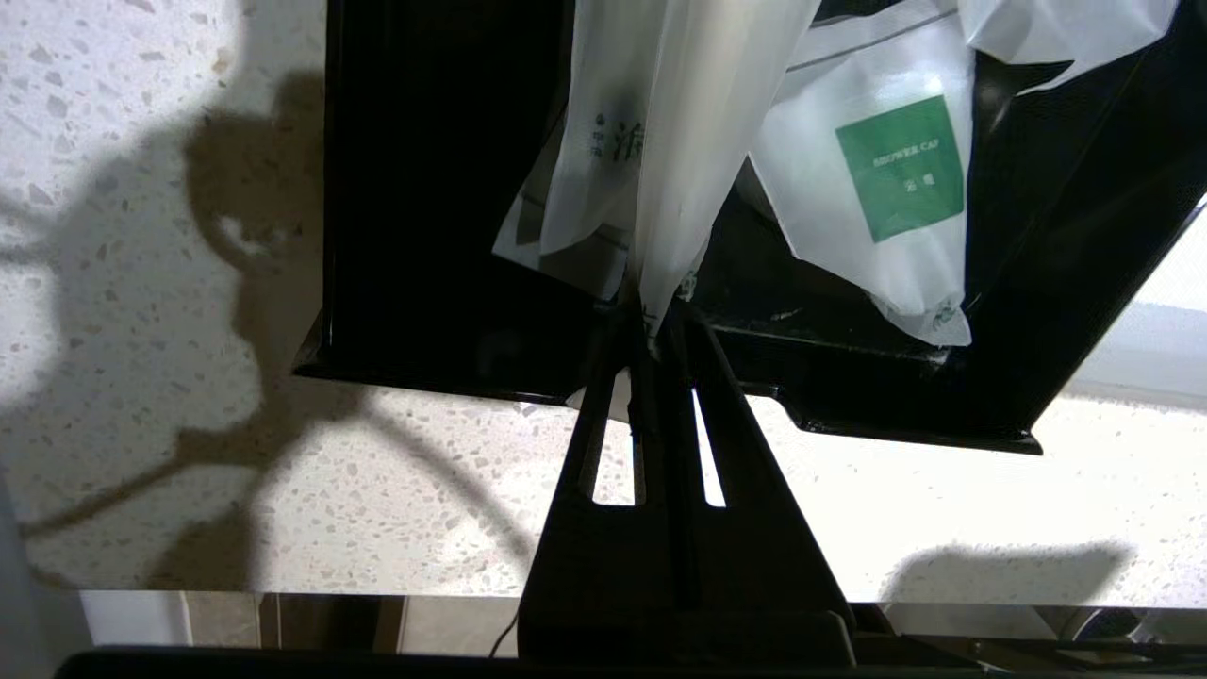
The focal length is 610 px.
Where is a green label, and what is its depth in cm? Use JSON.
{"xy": [899, 144], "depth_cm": 14.5}
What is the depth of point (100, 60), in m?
0.144
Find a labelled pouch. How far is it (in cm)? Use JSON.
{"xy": [861, 152], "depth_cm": 14.6}
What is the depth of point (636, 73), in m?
0.141
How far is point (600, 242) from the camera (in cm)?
17.3
